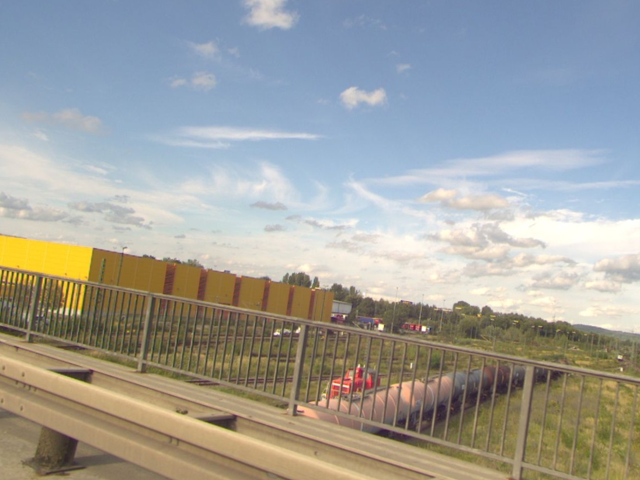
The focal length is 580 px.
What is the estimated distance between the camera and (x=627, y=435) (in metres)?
55.5

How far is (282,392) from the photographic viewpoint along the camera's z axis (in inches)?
2294

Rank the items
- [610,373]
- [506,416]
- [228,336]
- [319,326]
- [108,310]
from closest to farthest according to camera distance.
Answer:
[610,373] → [319,326] → [228,336] → [108,310] → [506,416]

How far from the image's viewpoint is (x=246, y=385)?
61.6 m

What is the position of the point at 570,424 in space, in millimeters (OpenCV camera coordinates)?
(28180, 19857, 60665)

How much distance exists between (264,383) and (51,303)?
193 feet

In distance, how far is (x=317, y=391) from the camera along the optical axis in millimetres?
63568

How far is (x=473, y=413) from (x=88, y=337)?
5849 centimetres

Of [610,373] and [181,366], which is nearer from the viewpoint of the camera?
[610,373]

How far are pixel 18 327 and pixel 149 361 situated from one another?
2.88 m

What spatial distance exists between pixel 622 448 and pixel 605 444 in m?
1.41

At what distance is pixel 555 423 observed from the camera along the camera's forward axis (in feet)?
190

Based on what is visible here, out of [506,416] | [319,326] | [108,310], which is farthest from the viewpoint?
[506,416]

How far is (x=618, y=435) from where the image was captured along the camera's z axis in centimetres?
5453

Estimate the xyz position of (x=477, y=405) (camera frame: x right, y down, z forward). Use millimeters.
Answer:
(19957, 20047, 69529)

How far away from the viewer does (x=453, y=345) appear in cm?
507

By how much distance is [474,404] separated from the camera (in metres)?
69.5

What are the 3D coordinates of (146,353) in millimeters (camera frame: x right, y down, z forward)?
(-2193, 1414, 7588)

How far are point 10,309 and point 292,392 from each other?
52819mm

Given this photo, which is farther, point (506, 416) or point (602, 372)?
point (506, 416)

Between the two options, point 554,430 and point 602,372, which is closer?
point 602,372

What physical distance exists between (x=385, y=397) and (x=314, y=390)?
24.5 meters

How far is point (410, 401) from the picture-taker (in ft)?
148
